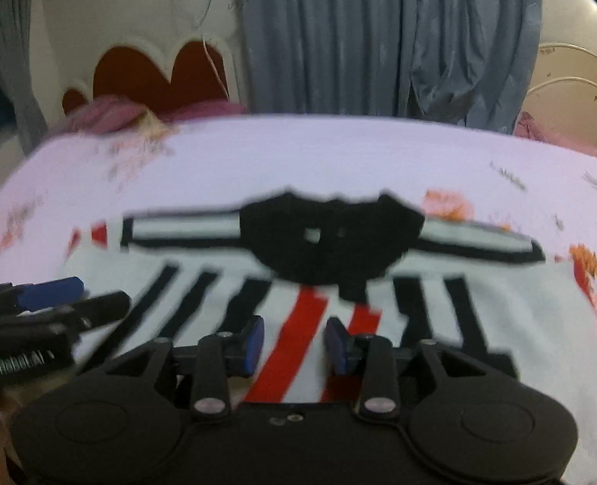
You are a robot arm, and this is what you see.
(1) What's the camera depth reading for the pink bedspread seen at [302, 154]?
(A) 31.9 cm (B) 44.9 cm
Solution: A
(2) Depth of the black collar seen at [326, 239] from the viewer?
(A) 75.4 cm (B) 11.5 cm (C) 40.3 cm (D) 21.6 cm
Solution: D
(3) distance camera the red heart-shaped headboard seen at [159, 73]
(A) 124.7 cm (B) 556.2 cm (C) 263.4 cm (D) 59.0 cm
Solution: A
(4) The red heart-shaped headboard seen at [159, 73] and the black collar seen at [326, 239]: distance?
(A) 67.5 cm (B) 103.7 cm (C) 159.4 cm
Solution: C
(5) how far away is the point at [154, 54] from the camera in this shot
(A) 181.1 cm (B) 118.0 cm (C) 76.9 cm
Solution: B
(6) In this picture, how far from the camera is the point at [277, 328]?
(A) 8.3 cm (B) 4.3 cm (C) 30.7 cm (D) 16.0 cm
Solution: D
